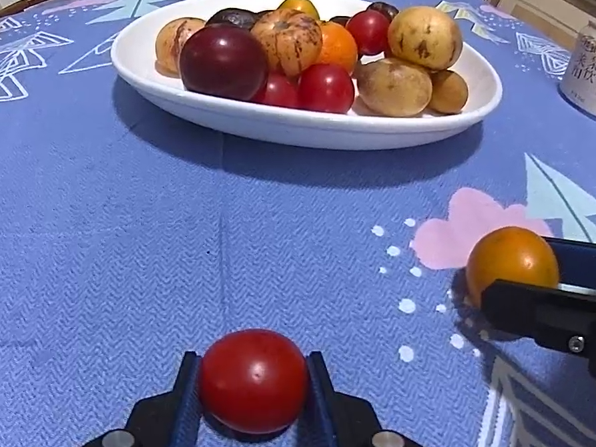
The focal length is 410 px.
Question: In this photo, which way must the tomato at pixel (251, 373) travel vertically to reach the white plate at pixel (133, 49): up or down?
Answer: Up.

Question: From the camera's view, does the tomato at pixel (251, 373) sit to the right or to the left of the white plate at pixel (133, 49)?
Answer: Right.

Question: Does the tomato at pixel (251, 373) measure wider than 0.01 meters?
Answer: Yes.

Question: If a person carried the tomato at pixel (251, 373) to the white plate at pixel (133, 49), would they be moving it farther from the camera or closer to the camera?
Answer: Farther.

